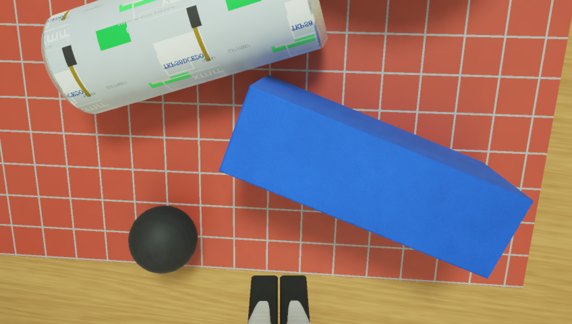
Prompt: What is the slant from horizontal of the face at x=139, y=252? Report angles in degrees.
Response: 23

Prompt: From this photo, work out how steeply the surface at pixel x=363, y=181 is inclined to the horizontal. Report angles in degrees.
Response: 0

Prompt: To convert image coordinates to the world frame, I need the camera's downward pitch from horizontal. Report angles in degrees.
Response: 74

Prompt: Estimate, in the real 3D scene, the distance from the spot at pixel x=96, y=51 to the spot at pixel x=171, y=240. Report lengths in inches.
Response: 4

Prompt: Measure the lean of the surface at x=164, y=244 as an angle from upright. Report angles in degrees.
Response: 65

